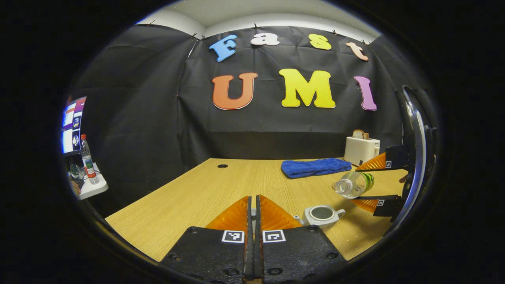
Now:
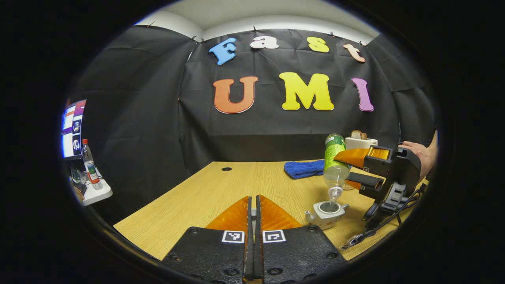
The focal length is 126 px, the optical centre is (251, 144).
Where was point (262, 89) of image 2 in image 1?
[262, 86]
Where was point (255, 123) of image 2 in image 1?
[253, 120]
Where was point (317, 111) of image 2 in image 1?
[317, 108]
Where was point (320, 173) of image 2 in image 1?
[318, 173]
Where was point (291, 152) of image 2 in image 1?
[289, 150]
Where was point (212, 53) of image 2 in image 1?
[213, 50]
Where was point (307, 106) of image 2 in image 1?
[307, 103]
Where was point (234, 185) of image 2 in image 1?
[228, 183]
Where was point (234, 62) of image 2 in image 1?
[233, 59]
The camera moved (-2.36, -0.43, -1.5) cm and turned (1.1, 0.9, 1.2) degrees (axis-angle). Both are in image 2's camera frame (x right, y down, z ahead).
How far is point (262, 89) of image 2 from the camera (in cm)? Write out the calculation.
Match in image 1: (262, 86)
Lens distortion: too large to triangulate
Depth by eye ≈ 69.1 cm
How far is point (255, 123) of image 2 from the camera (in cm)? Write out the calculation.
Match in image 1: (253, 120)
Lens distortion: small
Corrected for the turn = (253, 120) rotated by (-1.1, -0.9, -1.2) degrees = (251, 122)
Shift in x = 251 − 255 = -4 px, too small to triangulate
Depth by eye ≈ 71.0 cm
